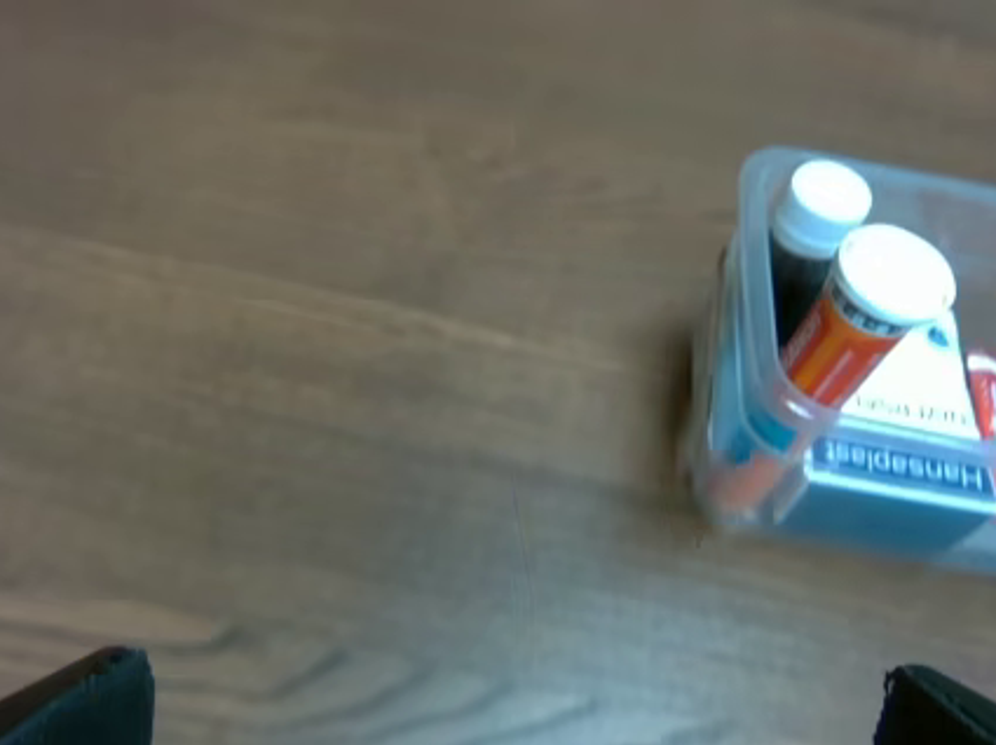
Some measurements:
What's the depth of the white cap at pixel <826, 202> in this frame, in metres? 0.263
What is the lateral distance, with direction, from the gripper tips to the white cap at pixel <826, 202>, in metres? right: 0.109
